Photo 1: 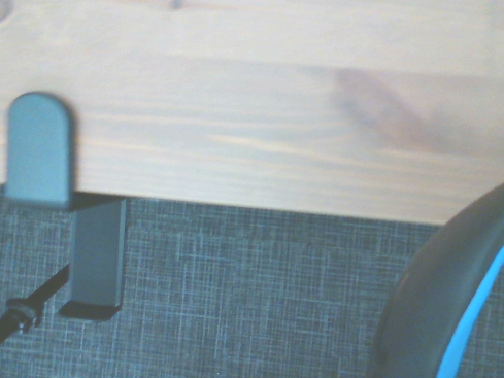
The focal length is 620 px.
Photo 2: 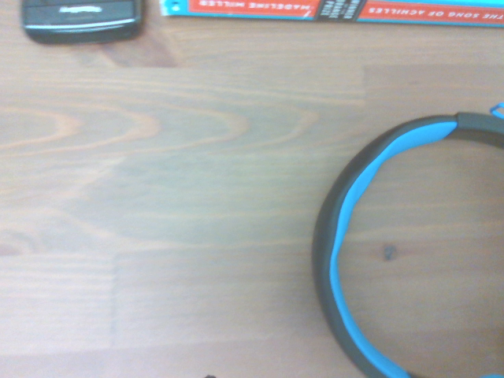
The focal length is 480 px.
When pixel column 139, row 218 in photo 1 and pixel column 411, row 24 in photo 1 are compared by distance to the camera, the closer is pixel column 411, row 24 in photo 1.
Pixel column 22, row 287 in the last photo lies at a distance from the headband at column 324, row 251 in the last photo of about 0.145 metres.
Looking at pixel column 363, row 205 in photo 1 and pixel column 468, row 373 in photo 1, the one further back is pixel column 468, row 373 in photo 1.
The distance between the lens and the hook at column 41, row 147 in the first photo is 0.385 metres.
